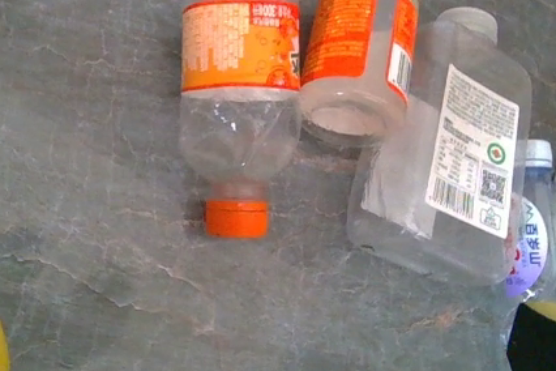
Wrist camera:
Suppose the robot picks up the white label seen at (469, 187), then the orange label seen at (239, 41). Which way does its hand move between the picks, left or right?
Left.
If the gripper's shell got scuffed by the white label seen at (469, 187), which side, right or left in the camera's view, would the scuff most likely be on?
Right.
